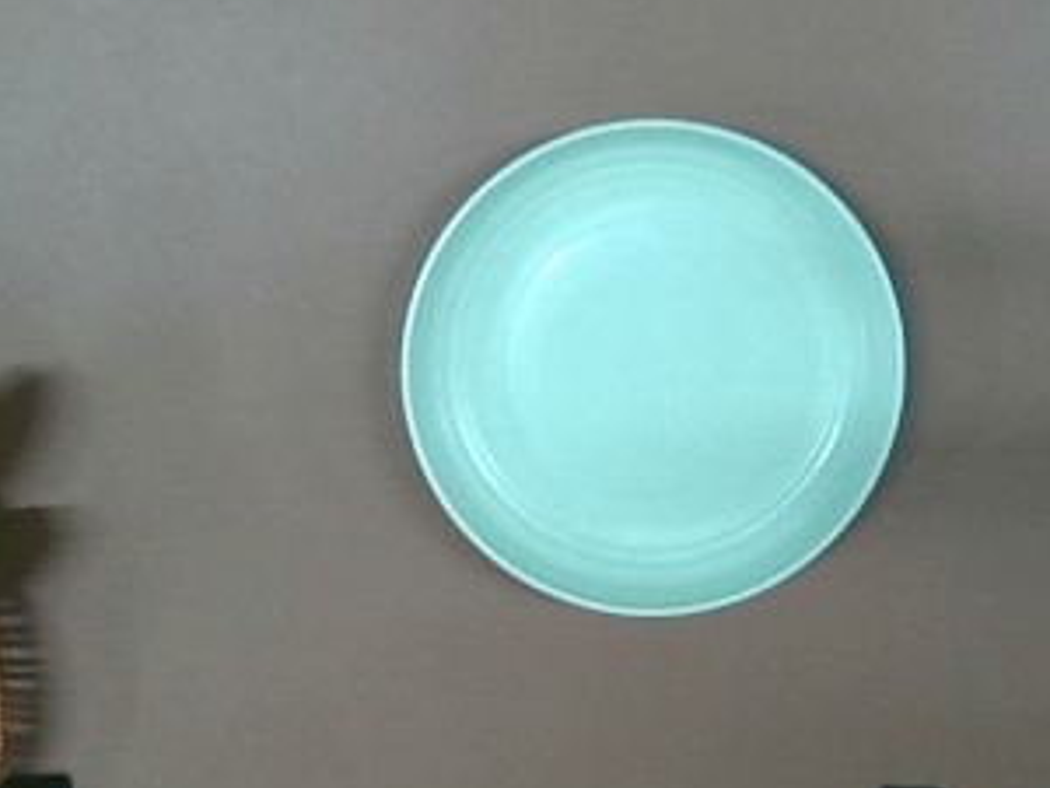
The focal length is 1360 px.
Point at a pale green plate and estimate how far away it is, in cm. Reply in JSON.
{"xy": [649, 320], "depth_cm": 55.4}
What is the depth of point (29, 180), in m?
0.555
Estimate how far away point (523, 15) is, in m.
0.543
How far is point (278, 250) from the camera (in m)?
0.558
